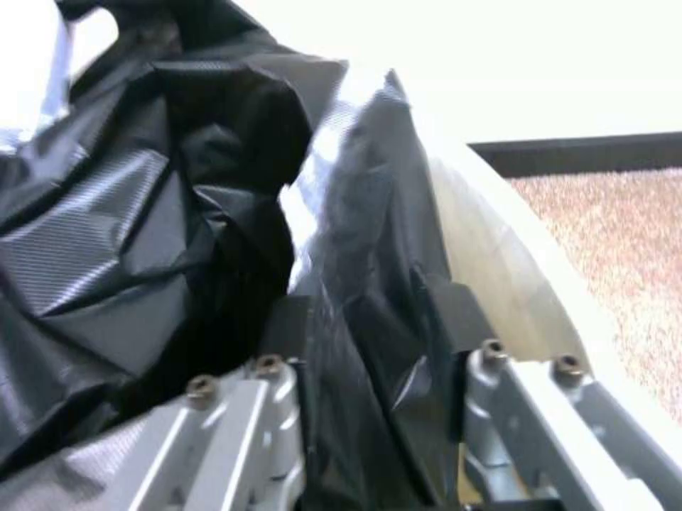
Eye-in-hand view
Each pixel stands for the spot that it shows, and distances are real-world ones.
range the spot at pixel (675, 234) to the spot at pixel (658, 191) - 61 mm
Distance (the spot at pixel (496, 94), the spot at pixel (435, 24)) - 131 mm
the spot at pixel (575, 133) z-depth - 523 mm
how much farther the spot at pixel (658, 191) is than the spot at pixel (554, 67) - 90 mm
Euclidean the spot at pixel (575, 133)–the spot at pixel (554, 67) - 130 mm
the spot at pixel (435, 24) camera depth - 377 mm
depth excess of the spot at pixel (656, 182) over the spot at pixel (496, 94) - 80 mm
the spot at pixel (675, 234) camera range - 491 mm
